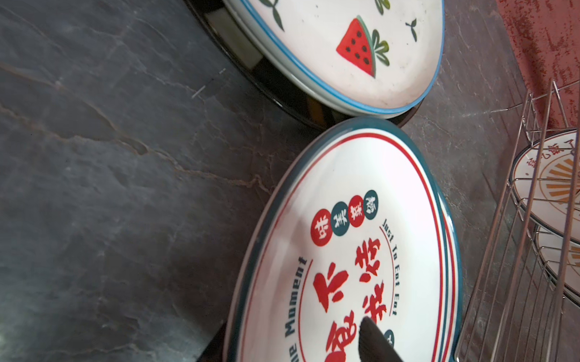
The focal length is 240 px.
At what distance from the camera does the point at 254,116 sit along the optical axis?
14.3 centimetres

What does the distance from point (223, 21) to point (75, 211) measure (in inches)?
3.68

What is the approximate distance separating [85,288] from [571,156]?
18.76 inches

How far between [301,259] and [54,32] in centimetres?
13.3

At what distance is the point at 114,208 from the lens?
4.17 inches

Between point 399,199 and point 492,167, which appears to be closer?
point 399,199

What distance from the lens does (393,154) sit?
5.95 inches

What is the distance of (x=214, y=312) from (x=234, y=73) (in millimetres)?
120

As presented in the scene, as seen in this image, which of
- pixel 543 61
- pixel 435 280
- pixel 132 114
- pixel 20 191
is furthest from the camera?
pixel 543 61

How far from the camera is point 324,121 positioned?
0.139m

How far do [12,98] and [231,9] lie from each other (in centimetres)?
8.6

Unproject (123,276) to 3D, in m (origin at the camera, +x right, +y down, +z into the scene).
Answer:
(-0.071, 0.039, 0.105)

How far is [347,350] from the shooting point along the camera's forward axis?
139 millimetres

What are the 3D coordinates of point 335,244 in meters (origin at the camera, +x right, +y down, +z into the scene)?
(0.025, 0.033, 0.132)

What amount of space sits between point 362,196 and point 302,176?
0.197 feet

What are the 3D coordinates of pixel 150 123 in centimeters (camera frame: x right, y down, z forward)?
(-6.4, -2.5, 11.6)

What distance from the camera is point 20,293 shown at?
0.089 metres

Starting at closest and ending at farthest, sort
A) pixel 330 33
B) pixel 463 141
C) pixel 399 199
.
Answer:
pixel 330 33, pixel 399 199, pixel 463 141

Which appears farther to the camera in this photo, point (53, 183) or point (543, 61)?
point (543, 61)

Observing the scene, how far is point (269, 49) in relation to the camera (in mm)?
104

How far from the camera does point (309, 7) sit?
0.428 ft

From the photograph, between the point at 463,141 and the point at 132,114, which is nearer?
the point at 132,114

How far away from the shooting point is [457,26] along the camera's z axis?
0.295 m
